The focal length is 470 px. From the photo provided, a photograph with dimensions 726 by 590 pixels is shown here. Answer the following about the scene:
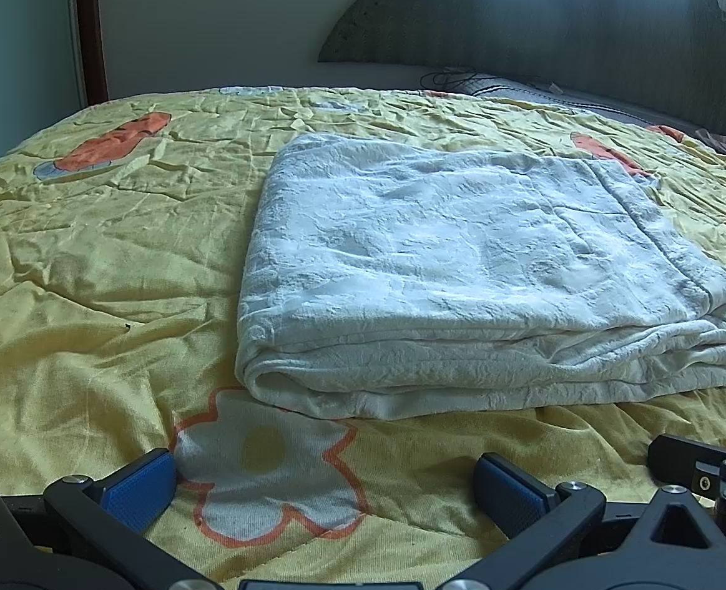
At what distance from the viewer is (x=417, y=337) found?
15.7 cm

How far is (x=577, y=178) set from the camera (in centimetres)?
32.1

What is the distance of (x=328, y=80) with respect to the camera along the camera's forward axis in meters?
1.386

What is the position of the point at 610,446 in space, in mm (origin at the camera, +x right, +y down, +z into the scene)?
(94, 54, 150)

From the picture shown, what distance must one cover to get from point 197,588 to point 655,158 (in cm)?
73.6

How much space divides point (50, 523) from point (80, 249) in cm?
21.1

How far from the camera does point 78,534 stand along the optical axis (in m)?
0.064

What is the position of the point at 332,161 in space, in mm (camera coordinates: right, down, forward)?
(-19, -88, 297)

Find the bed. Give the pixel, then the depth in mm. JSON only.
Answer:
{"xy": [25, 279], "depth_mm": 217}

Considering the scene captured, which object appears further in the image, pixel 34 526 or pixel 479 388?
pixel 479 388

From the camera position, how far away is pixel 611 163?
13.17 inches

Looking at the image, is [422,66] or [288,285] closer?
[288,285]

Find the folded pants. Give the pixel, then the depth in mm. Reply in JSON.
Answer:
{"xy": [462, 279], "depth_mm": 203}

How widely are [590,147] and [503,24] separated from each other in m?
1.005

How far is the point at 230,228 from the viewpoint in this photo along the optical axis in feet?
0.882

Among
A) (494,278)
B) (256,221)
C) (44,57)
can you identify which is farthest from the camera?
(44,57)

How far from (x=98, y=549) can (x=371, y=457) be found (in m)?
0.092

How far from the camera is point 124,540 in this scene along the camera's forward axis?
2.56 inches

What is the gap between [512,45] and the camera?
1311 mm
